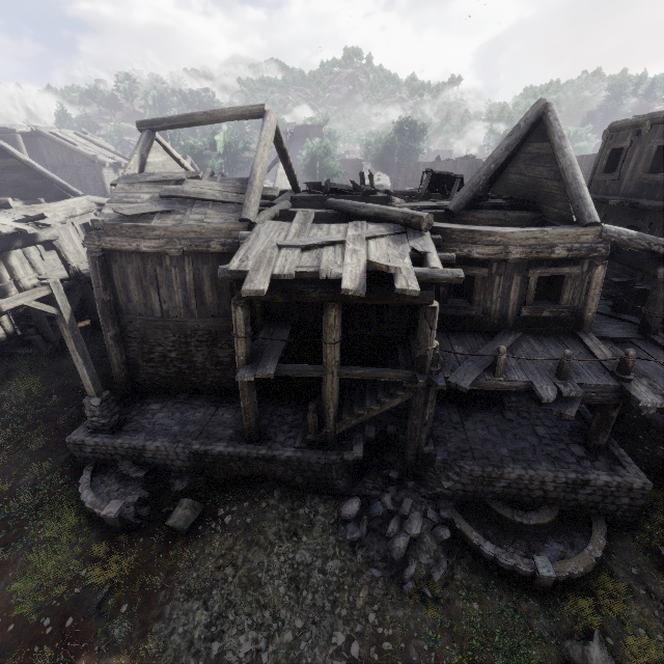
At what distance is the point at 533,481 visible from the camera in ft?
27.6

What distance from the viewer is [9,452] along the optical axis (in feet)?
36.3

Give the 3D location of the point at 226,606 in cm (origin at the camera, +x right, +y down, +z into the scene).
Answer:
(-244, 635, 769)

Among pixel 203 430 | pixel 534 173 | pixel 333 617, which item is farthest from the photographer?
pixel 534 173

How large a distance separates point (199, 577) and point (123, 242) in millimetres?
9212

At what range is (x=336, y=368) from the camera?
8414mm

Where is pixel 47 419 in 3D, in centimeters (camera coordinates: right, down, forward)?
(-1039, 320, 1212)

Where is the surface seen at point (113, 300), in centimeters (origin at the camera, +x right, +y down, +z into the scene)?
(-696, -101, 1059)

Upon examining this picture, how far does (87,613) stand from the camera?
25.0 feet

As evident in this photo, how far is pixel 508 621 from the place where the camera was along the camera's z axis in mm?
7258

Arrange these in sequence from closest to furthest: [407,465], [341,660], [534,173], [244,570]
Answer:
[341,660], [244,570], [407,465], [534,173]

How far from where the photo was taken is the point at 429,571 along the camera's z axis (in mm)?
7918

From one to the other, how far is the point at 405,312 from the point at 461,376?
2673 millimetres

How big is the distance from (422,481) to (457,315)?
193 inches

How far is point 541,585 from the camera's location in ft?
24.9

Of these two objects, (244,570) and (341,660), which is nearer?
(341,660)

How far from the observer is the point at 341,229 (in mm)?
8781

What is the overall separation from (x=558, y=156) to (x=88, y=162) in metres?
38.6

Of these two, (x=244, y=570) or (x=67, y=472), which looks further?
(x=67, y=472)

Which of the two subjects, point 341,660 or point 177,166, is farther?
point 177,166

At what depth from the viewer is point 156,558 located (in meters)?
8.49

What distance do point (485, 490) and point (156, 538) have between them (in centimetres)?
880

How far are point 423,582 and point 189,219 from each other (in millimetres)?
11329
